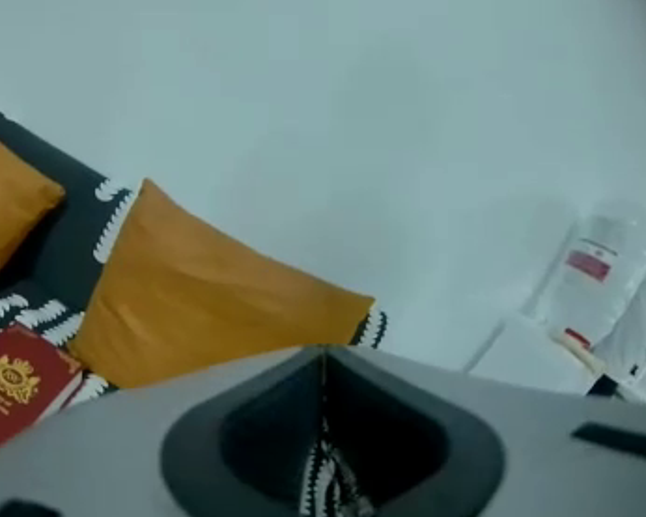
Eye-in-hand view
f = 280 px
1. Taking 200 cm as the threshold, is the spot at (279, 209) beyond it from the camera?
No.
2. Taking 110 cm as the threshold, is the spot at (561, 307) beyond it from the camera?
No.
3. Taking 64 cm as the threshold, is the spot at (441, 327) beyond it from the camera?
Yes.
